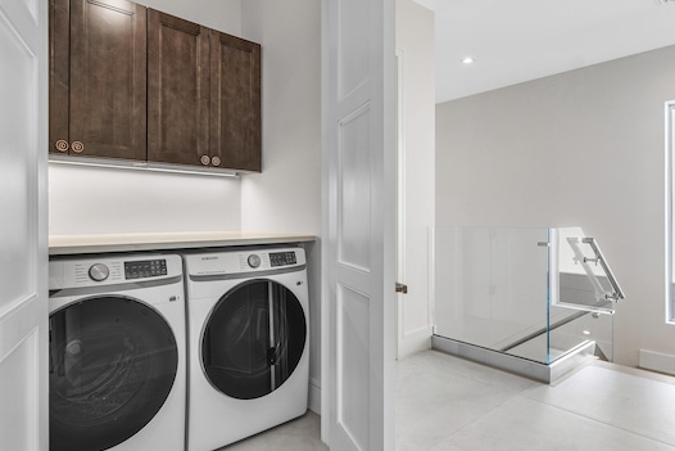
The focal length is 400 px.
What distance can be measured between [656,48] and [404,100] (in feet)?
9.83

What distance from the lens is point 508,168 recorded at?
5.34m

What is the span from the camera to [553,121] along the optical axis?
4869 millimetres

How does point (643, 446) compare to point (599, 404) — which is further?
point (599, 404)

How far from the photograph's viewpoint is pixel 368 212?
4.43 ft

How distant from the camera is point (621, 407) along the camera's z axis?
7.10 feet

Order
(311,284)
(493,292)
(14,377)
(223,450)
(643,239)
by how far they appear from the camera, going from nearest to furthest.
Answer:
(14,377), (223,450), (311,284), (493,292), (643,239)

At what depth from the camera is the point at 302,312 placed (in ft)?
6.53

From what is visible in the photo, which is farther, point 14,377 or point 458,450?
point 458,450

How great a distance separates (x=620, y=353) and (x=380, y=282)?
435cm

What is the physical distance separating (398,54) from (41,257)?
262cm

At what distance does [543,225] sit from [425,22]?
3046 millimetres

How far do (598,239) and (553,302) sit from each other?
227 centimetres

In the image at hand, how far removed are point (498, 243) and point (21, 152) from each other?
293 centimetres

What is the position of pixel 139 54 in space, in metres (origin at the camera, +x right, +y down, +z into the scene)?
(-1.05, -0.90, 2.09)

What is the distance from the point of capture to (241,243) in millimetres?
1851

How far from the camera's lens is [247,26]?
2.73 meters

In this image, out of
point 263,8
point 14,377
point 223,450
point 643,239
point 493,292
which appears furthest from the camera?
point 643,239

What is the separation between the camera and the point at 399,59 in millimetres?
2935

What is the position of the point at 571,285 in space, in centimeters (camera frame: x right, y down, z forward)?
(174, 45, 296)

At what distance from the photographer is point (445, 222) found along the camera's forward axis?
6196 mm

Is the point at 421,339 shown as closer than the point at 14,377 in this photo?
No

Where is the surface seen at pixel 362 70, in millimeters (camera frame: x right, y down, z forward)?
(88, -551, 1414)
